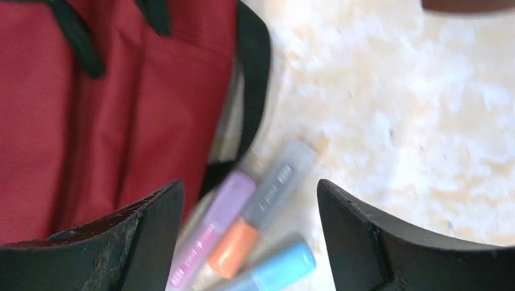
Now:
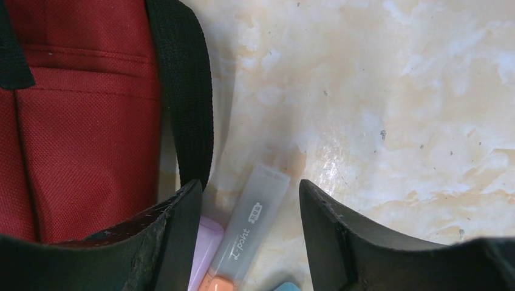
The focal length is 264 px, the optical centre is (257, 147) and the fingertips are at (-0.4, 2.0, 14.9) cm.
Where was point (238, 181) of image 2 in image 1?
[273, 151]
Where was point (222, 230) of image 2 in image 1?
[255, 186]
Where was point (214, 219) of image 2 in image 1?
[250, 176]
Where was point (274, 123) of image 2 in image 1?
[308, 111]
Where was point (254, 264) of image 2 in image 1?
[274, 223]
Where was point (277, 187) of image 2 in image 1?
[304, 158]
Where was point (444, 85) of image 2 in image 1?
[442, 103]
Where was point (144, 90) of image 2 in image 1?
[222, 64]
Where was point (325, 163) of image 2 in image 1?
[343, 148]
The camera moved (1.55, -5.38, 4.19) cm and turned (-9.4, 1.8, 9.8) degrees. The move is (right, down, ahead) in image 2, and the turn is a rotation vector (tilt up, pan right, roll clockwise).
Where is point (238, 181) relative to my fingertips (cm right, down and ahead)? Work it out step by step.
Match in image 1: (273, 151)
Lens distortion: small
With the camera's turn undone = (273, 151) rotated by (9.4, -1.8, -9.8) degrees = (262, 106)
Shift in y = 106 − 181 = -75 px
Pixels from centre = 106 − 147 = -41 px
Depth = (focal length × move down − pixels from centre × move ahead) ÷ shift = (264 × (-5.38) − (-41) × 4.19) ÷ (-75) = (-1420.32 − (-171.79)) ÷ (-75) = -1248.53 ÷ (-75) = 16.6 cm
Right of the camera = (x − centre x) × depth ÷ focal length = (238 − 257) × 16.6 ÷ 264 = -1.2 cm
Down from the camera = (y − centre y) × depth ÷ focal length = (181 − 147) × 16.6 ÷ 264 = 2.1 cm
From the fingertips = (right, down, depth) − fingertips = (-1.2, 2.1, 16.6) − (-0.4, 2.0, 14.9) = (-0.8, 0.1, 1.7) cm
Between the fingers? maybe
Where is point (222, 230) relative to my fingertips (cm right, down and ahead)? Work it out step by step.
Match in image 1: (255, 186)
Lens distortion: small
With the camera's turn undone = (255, 186) rotated by (9.4, -1.8, -9.8) degrees = (250, 143)
Shift in y = 143 − 230 = -87 px
Pixels from centre = 143 − 147 = -4 px
Depth = (focal length × move down − pixels from centre × move ahead) ÷ shift = (264 × (-5.38) − (-4) × 4.19) ÷ (-87) = (-1420.32 − (-16.76)) ÷ (-87) = -1403.56 ÷ (-87) = 16.1 cm
Right of the camera = (x − centre x) × depth ÷ focal length = (222 − 257) × 16.1 ÷ 264 = -2.1 cm
Down from the camera = (y − centre y) × depth ÷ focal length = (230 − 147) × 16.1 ÷ 264 = 5.1 cm
From the fingertips = (right, down, depth) − fingertips = (-2.1, 5.1, 16.1) − (-0.4, 2.0, 14.9) = (-1.7, 3.1, 1.2) cm
Between the fingers? no
